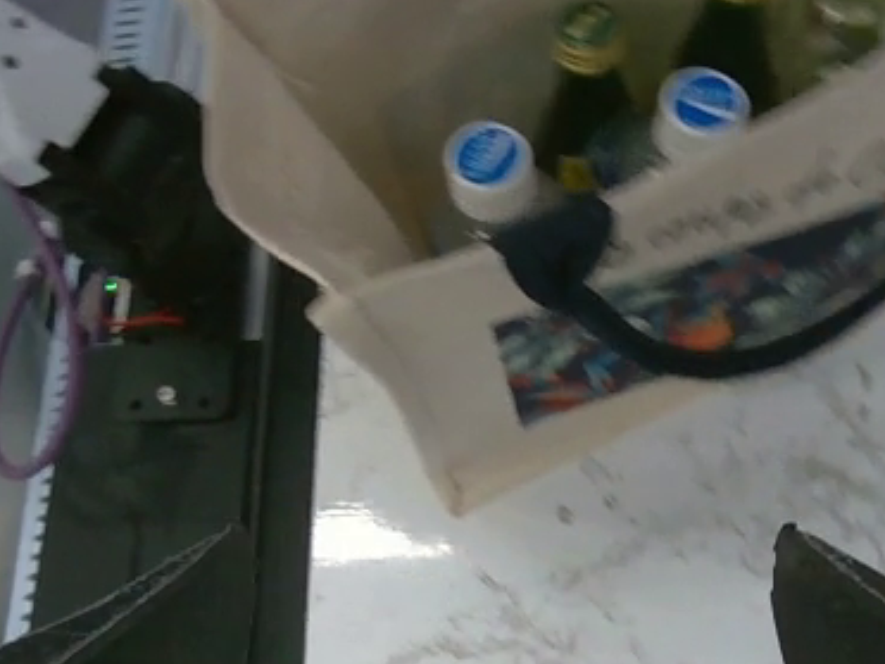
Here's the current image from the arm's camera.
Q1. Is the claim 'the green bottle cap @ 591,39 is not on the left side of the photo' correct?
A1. Yes

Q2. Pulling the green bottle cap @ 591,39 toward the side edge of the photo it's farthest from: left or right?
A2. Left

